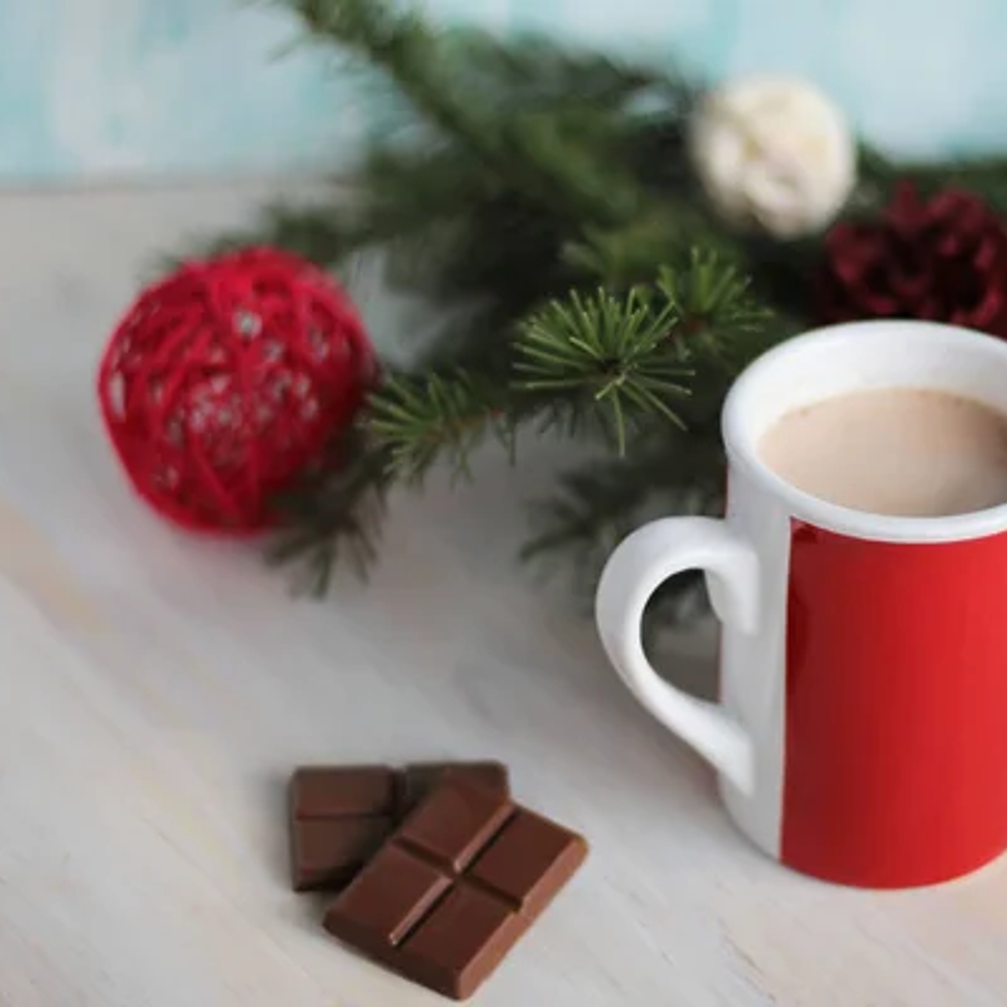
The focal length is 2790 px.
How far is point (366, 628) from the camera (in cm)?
73.1
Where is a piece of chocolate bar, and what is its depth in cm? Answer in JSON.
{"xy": [456, 887], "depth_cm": 64.6}
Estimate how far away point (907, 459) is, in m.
0.646
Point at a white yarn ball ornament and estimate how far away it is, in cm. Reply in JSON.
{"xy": [774, 154], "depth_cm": 76.7}
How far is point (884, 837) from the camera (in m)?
0.649
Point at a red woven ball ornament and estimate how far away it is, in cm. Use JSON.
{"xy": [232, 386], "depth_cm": 71.4}
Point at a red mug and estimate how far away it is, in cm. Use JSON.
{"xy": [869, 625], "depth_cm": 61.5}
